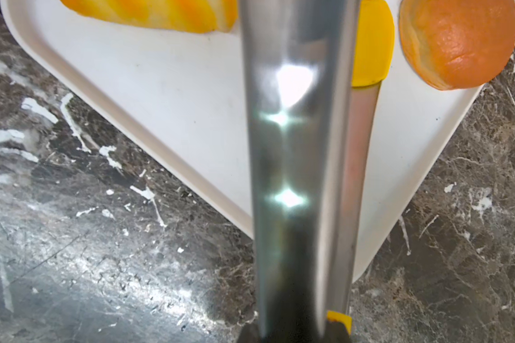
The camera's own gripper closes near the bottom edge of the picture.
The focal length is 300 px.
[request] What's the approach-axis offset to the round brown bun seen at 458,8 from the fingertips? Give it in centimetres. Reply in plain English.
[reply] The forward offset of the round brown bun seen at 458,8 from the gripper's fingertips along the tool axis is 18.0 centimeters.
[request] In the gripper's camera frame: up or down to point at the round brown bun seen at 458,8? Reply in plain English.
[reply] In image space, the end effector points at the round brown bun seen at 458,8 after moving up.
[request] Euclidean distance, fingertips → the white tray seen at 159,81? Give it in centimetres. Reply in plain English.
[reply] Measured from the fingertips, the white tray is 15.8 centimeters away.
[request] How much lateral travel brings the tool tip in line with the round brown bun seen at 458,8? Give it in centimetres. Reply in plain English.
[reply] The sideways correction needed to align the end effector with the round brown bun seen at 458,8 is 11.6 centimeters to the right.
